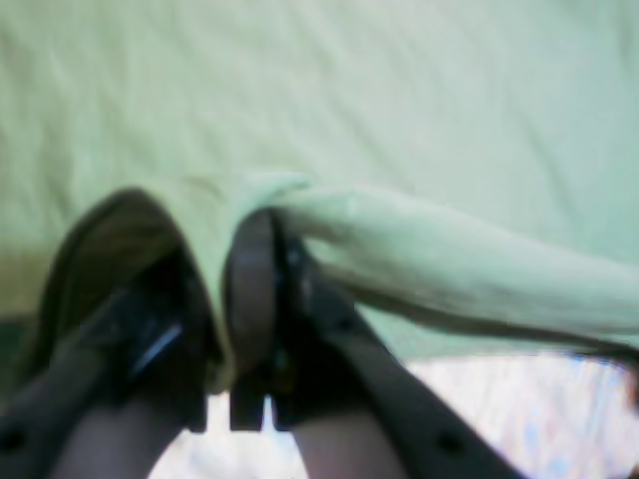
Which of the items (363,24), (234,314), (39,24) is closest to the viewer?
(234,314)

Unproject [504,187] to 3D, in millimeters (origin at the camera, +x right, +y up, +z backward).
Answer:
(118, 33, -364)

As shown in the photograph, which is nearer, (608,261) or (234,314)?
(234,314)

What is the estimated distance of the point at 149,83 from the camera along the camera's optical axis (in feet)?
0.716

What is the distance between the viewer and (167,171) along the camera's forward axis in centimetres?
21.5

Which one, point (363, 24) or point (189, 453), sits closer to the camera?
point (189, 453)

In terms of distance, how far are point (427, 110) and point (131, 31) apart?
0.182 meters

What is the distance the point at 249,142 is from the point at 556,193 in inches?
9.98

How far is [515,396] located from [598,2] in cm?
36.3

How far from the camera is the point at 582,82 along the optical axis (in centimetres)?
45.6

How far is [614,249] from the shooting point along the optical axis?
1.429ft

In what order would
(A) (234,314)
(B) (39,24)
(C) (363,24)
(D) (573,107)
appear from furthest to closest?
(D) (573,107)
(C) (363,24)
(B) (39,24)
(A) (234,314)

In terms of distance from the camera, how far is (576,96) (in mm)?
445

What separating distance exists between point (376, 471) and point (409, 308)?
0.213 meters

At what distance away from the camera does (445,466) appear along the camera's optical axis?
2.42 inches

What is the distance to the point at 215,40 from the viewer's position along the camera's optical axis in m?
0.244

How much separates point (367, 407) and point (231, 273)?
0.038 metres

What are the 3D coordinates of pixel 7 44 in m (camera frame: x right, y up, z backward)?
(-0.117, 0.074, -0.184)

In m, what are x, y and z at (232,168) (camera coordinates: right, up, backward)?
(-0.040, 0.032, -0.237)

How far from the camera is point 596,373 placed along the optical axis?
386mm

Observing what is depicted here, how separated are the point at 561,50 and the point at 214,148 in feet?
1.082

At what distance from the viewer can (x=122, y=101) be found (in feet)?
0.685

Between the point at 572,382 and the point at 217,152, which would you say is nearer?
the point at 217,152
